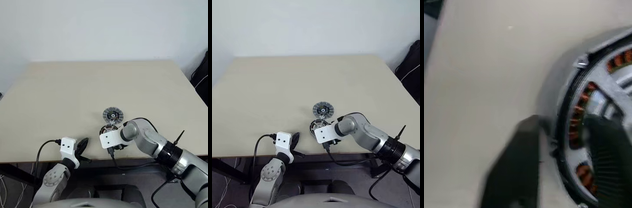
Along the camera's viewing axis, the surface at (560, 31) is 4.7in out.
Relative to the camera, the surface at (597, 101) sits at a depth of 3.8in.
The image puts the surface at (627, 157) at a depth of 2.7in.
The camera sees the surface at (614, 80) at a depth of 3.8in.
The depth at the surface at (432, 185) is 4.6in.
